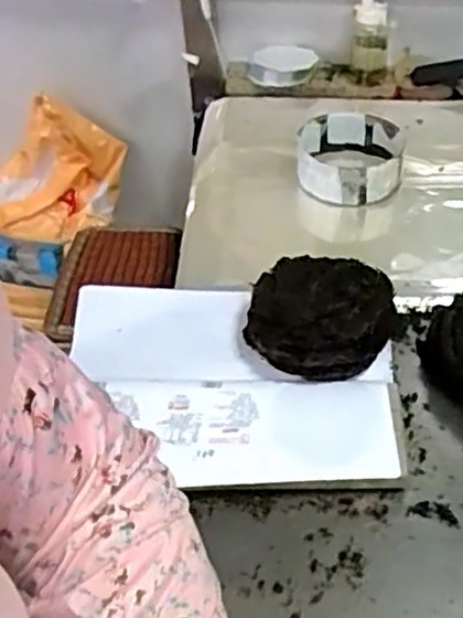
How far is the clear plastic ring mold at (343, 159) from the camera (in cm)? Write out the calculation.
Opposite edges: (296, 159), (402, 159)
Physical span ≈ 21.0 cm
Apparent span = 402 - 296 = 106 px
Focal length ≈ 720 px
Depth = focal length · physical span / apparent span = 720 · 21.0 / 106 = 142.6 cm
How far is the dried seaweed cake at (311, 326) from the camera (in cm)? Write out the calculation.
Opposite edges: (245, 319), (399, 319)
Physical span ≈ 22.6 cm
Apparent span = 399 - 245 = 154 px
Depth = focal length · physical span / apparent span = 720 · 22.6 / 154 = 105.7 cm
